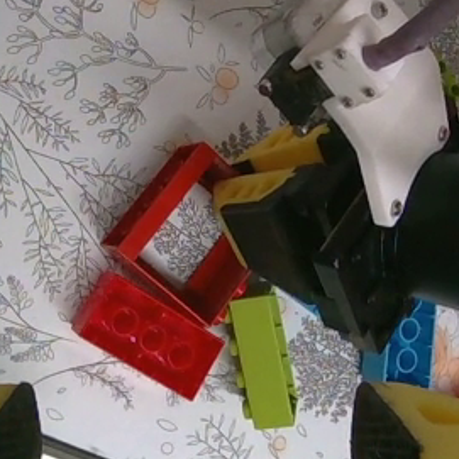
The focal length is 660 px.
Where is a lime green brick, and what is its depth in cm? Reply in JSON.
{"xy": [263, 358], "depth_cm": 30.8}
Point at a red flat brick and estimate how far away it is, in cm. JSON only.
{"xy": [148, 332], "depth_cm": 30.3}
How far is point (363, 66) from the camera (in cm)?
19.5
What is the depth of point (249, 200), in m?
0.267
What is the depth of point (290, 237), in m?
0.258
